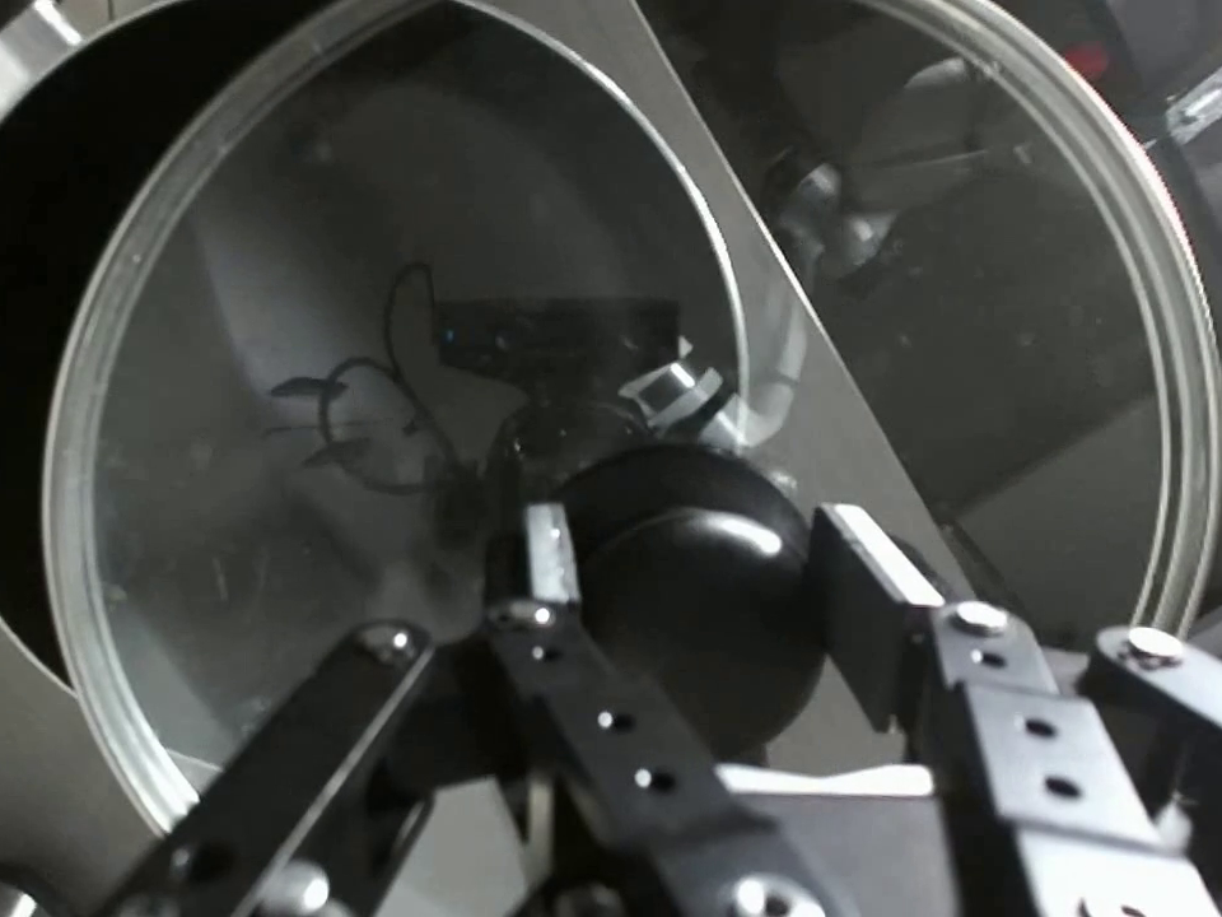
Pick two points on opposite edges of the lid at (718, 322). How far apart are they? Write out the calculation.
Real size ~ 23.2 cm
Edges: (51, 452), (1181, 233)
Apparent size = sqrt((1181 - 51)**2 + (452 - 233)**2) = 1151 px
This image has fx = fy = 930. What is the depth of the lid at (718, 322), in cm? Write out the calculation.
Distance from the camera = focal length * real size / apparent size = 930 * 23.2 / 1151 = 18.7 cm
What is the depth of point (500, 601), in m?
0.13
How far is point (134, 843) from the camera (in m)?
0.42
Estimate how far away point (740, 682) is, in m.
0.16
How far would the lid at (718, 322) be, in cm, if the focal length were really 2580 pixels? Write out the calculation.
Distance from the camera = focal length * real size / apparent size = 2580 * 23.2 / 1151 = 52.0 cm
